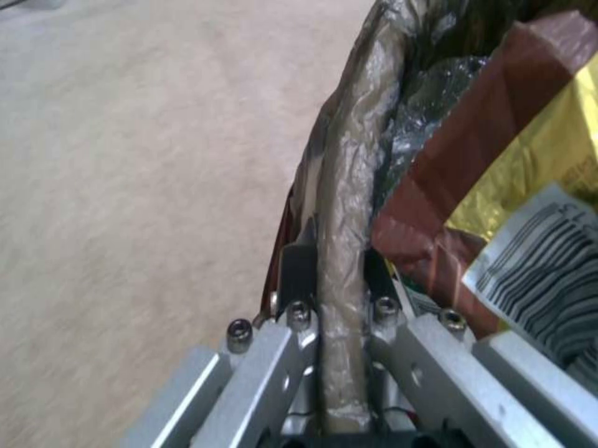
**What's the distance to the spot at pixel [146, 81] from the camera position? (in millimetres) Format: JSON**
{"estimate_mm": 649}

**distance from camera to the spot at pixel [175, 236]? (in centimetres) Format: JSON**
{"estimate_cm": 48.1}

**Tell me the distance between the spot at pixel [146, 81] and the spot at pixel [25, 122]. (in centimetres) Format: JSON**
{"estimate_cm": 22.5}

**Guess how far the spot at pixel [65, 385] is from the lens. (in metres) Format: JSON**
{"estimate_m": 0.377}

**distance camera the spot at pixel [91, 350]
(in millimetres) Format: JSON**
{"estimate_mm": 397}

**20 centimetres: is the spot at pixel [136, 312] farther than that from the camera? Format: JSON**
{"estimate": true}

